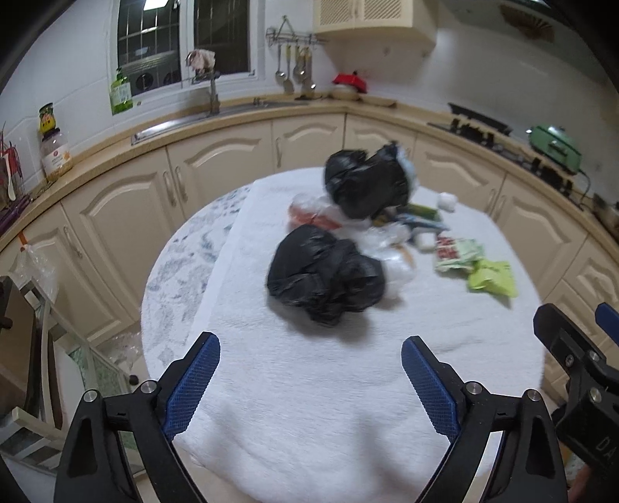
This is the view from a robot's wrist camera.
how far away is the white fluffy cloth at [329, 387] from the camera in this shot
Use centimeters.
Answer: Looks like 19.2 centimeters.
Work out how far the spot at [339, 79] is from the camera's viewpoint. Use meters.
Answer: Looks like 1.276 meters.
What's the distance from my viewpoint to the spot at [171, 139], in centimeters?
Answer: About 65.1 centimeters.
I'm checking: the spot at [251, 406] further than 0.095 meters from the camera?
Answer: yes
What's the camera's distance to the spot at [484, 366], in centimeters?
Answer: Estimated at 19.2 centimeters.
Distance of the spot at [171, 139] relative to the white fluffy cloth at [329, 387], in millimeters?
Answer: Roughly 880 millimeters in a straight line.
